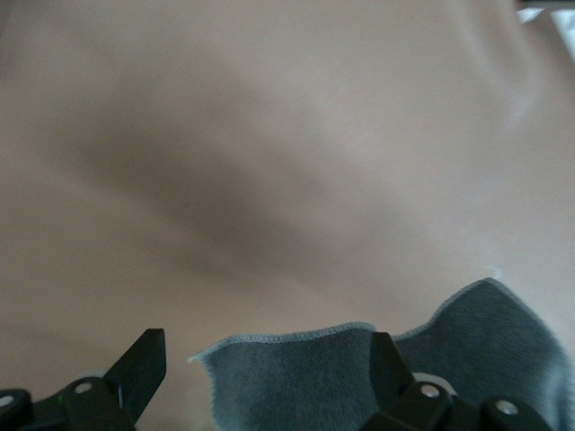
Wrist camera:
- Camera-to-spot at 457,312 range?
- ~207mm
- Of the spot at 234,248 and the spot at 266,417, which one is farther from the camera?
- the spot at 234,248
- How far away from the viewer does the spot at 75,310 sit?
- ~496mm
